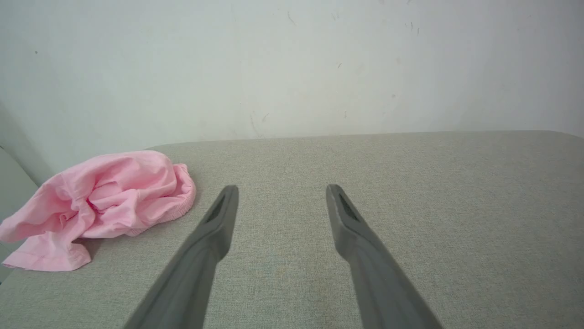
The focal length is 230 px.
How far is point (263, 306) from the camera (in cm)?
20.7
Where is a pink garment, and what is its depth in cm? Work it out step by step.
Location: (124, 192)
Opposite edges: (71, 168), (105, 237)
Size in the image = sqrt((105 - 71)^2 + (237 - 168)^2) = 77 px
True size ≈ 8.8 cm
Distance from the camera = focal length * true size / size in the image = 230 * 8.8 / 77 = 26.3 cm
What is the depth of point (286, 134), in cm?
65.8
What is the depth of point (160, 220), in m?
0.283
